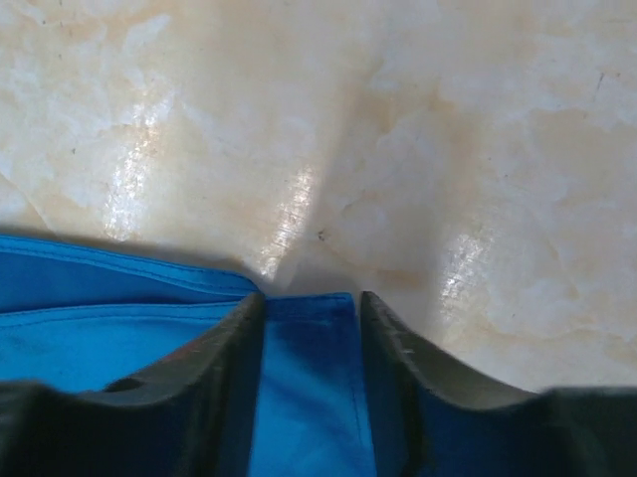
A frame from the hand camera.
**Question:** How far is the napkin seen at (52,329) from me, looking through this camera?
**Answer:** 0.178 metres

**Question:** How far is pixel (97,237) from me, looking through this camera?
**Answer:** 0.167 metres

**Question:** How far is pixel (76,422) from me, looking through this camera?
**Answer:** 0.039 metres

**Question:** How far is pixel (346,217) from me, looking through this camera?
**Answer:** 0.149 metres

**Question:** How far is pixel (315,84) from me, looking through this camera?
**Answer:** 0.140 metres

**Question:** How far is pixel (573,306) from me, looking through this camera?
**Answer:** 0.143 metres

